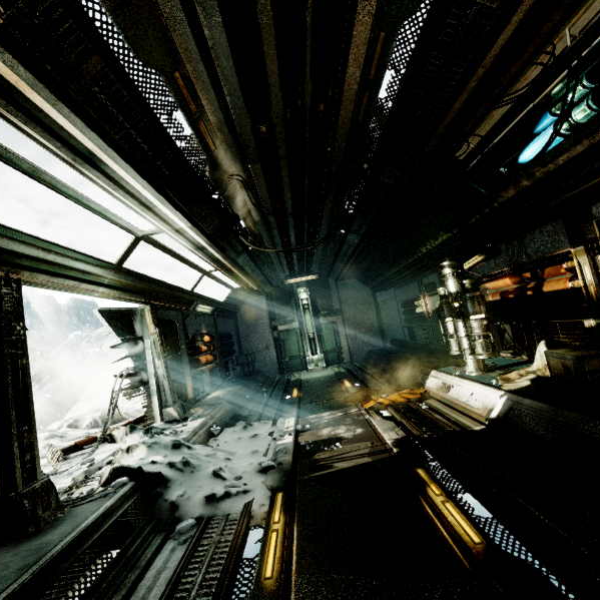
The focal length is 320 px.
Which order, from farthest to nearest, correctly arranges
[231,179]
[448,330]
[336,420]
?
1. [448,330]
2. [336,420]
3. [231,179]

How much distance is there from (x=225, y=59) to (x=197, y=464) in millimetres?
5172

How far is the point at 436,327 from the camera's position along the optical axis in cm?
1184

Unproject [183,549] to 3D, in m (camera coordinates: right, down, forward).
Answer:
(-1.18, 2.52, 3.25)

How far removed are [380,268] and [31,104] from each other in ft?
36.4

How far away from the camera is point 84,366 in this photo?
18.6 metres

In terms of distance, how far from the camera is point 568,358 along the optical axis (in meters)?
4.70

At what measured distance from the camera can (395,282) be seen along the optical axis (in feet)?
41.9

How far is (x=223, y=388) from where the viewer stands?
1137 cm

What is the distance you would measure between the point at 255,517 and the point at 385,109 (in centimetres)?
515

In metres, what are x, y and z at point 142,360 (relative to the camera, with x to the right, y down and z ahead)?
(-3.71, 1.41, 7.48)

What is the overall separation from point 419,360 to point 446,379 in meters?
2.84

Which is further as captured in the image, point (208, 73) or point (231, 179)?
point (231, 179)

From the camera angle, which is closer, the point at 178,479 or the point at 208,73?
the point at 208,73

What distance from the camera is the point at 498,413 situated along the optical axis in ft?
16.3

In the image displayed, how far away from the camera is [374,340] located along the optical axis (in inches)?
624

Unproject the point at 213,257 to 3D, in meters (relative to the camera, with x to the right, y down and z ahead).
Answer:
(-2.09, -1.02, 7.72)

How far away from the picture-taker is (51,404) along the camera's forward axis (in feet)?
54.3

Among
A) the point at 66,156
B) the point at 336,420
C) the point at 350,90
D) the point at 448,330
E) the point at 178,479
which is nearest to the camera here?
the point at 66,156

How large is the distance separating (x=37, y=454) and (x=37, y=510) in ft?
1.88

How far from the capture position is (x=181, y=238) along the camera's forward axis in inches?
237

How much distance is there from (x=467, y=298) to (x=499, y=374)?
1540 millimetres

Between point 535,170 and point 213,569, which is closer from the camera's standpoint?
point 213,569
